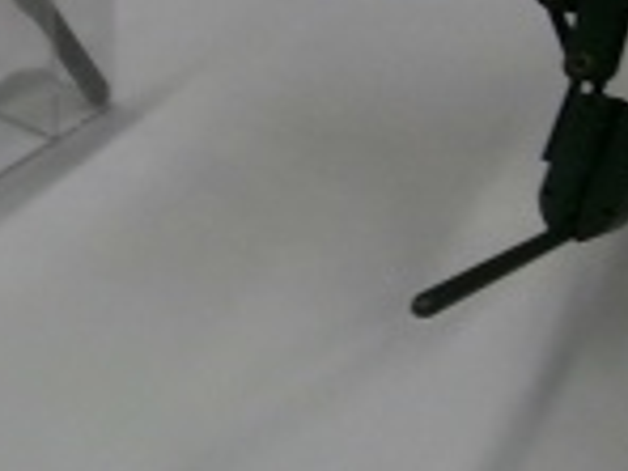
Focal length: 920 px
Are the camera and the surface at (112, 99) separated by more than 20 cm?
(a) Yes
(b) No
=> (a) Yes
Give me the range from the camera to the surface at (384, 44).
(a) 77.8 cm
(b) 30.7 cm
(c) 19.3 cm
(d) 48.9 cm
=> (d) 48.9 cm
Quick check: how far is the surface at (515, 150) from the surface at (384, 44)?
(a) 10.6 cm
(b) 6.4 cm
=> (a) 10.6 cm
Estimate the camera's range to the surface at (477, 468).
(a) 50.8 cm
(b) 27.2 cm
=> (b) 27.2 cm
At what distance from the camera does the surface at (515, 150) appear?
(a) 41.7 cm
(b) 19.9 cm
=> (a) 41.7 cm
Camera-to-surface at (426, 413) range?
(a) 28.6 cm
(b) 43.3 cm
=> (a) 28.6 cm
